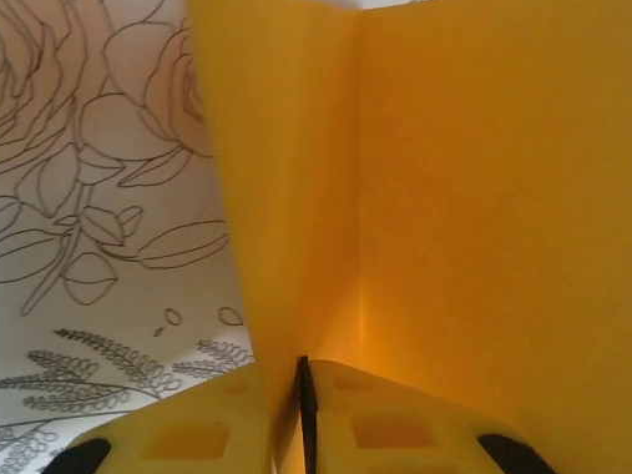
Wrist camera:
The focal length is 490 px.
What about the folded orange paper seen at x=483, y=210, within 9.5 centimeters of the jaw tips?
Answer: yes
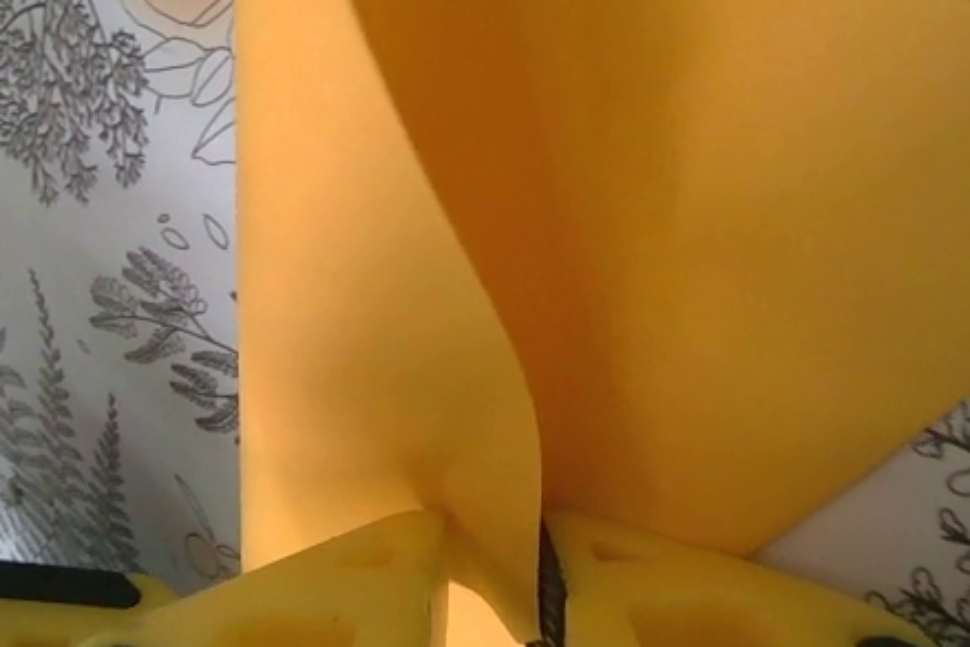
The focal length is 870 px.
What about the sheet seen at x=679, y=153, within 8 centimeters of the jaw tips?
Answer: yes
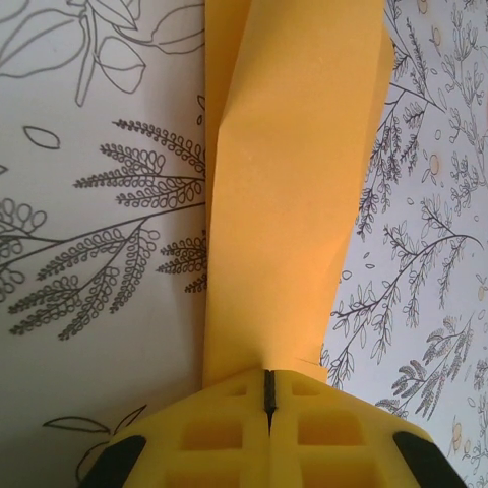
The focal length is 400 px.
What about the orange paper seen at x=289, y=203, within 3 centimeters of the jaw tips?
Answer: no
